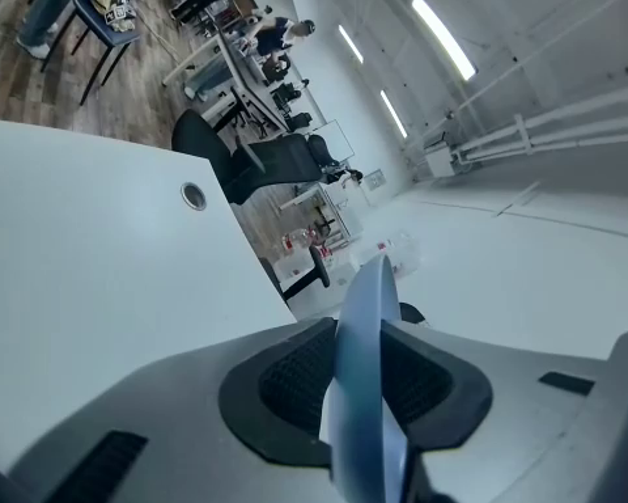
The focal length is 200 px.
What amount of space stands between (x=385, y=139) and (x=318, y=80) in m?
2.53

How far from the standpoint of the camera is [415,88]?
3.04 meters

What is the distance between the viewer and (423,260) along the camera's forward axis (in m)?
1.39

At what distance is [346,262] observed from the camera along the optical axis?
1397mm

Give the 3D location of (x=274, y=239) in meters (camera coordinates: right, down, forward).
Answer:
(-0.485, -0.146, 2.423)

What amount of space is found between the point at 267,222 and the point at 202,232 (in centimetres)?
215.4

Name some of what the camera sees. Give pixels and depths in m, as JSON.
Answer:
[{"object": "small round grommet", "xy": [194, 198], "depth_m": 0.378}]

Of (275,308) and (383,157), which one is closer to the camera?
(275,308)

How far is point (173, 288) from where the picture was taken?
0.881 ft

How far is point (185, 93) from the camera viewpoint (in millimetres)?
1722

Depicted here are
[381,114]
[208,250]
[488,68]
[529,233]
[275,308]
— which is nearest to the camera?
[208,250]

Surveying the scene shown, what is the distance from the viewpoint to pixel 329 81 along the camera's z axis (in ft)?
14.08

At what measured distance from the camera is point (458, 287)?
35.49 inches

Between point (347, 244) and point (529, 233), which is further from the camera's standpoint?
point (347, 244)

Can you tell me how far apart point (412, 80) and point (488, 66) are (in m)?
2.06

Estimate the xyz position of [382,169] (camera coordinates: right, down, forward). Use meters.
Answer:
(1.811, -2.196, 4.809)

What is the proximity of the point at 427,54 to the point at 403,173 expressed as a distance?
305.7 cm

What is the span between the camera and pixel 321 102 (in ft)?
14.83
